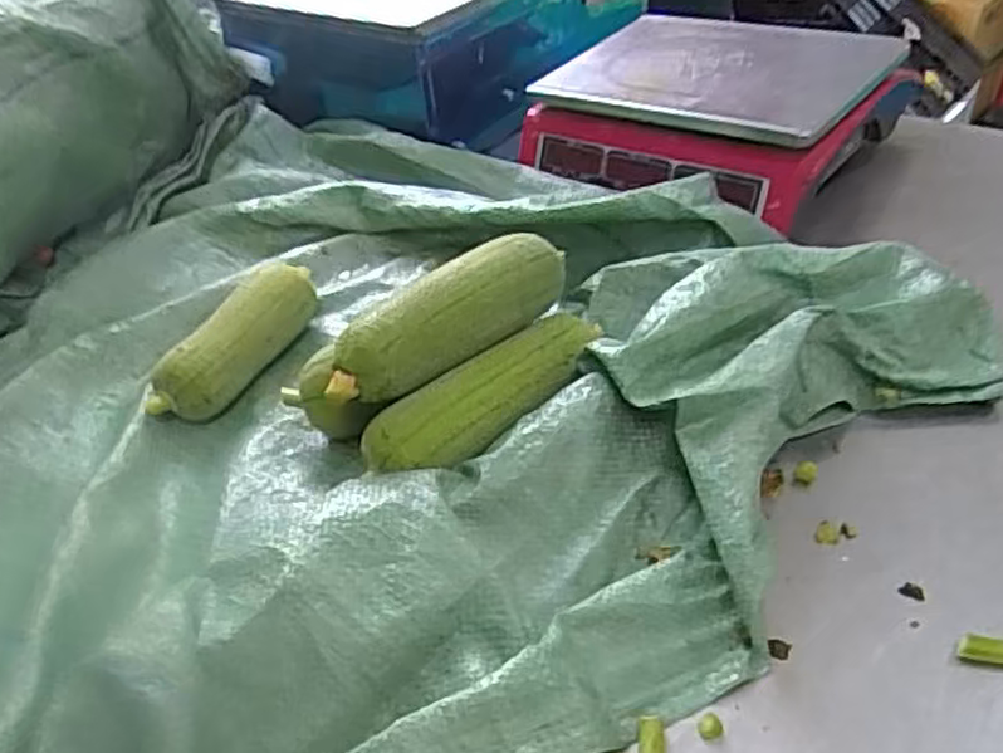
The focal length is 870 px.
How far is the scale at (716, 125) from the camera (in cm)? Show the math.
Opposite edges: (530, 102), (863, 138)
Physical span: about 32.8 cm
Apparent span = sqrt((863 - 530)^2 + (138 - 102)^2) = 335 px
Depth = focal length * physical span / apparent span = 870 * 32.8 / 335 = 85.2 cm
